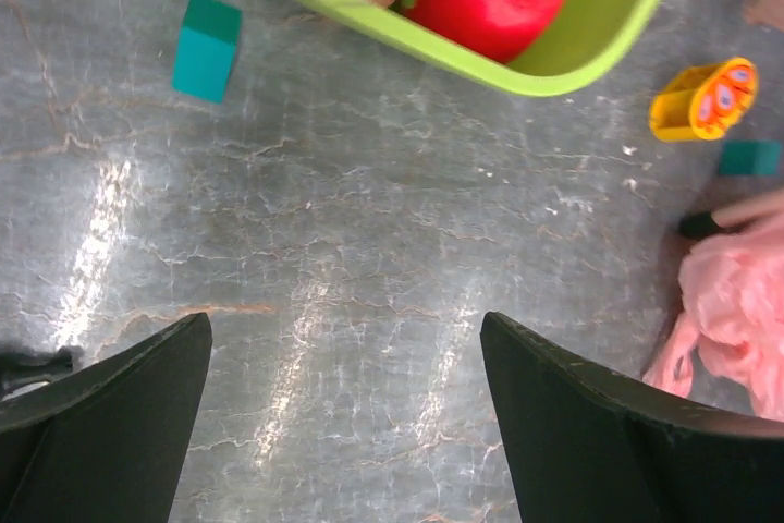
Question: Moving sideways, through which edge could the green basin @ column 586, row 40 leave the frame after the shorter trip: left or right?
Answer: Right

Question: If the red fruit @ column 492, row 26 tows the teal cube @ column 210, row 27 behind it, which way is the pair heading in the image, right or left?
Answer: Right

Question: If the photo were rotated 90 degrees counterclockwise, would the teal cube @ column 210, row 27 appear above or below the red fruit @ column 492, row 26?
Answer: Below

